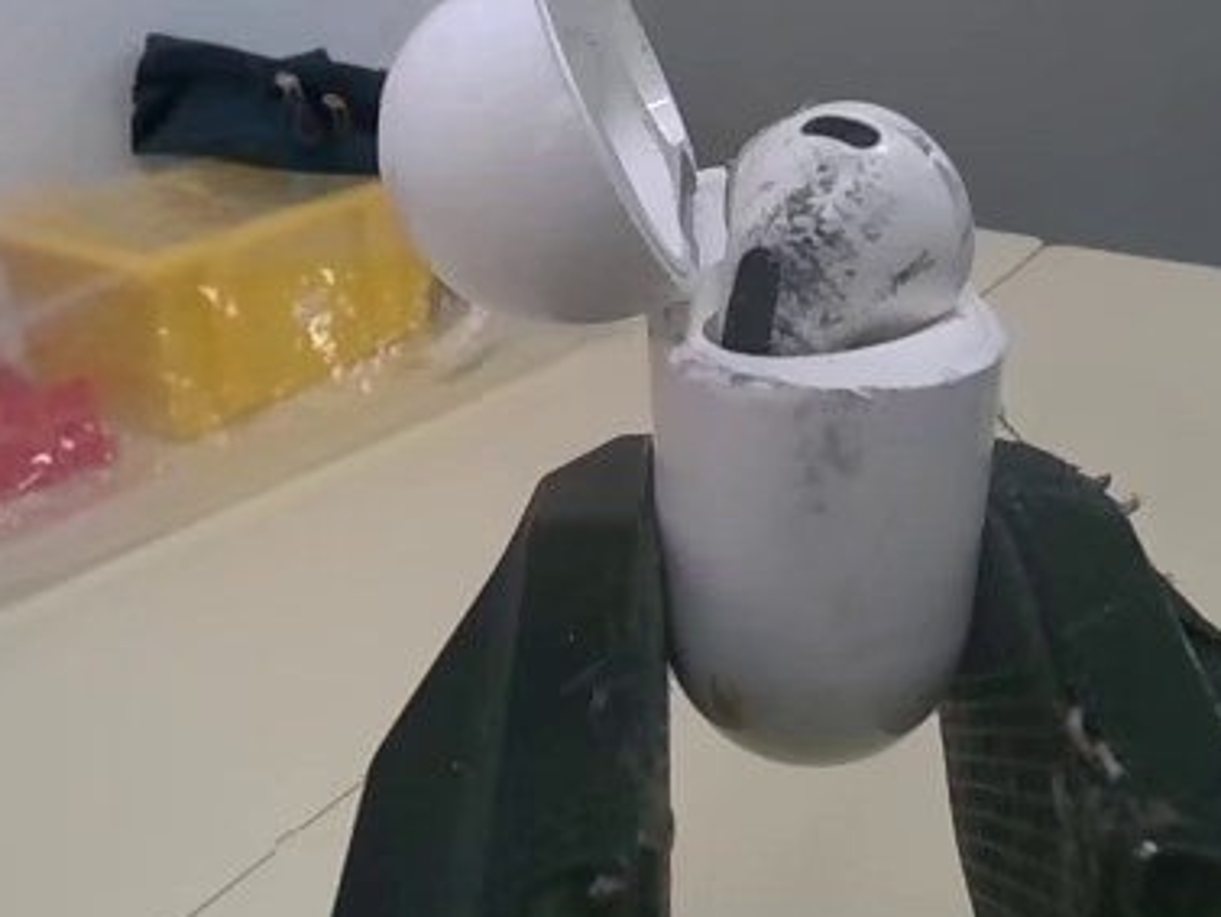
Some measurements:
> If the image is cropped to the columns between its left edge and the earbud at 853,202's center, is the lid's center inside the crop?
yes
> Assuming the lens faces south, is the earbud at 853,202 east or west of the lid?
west
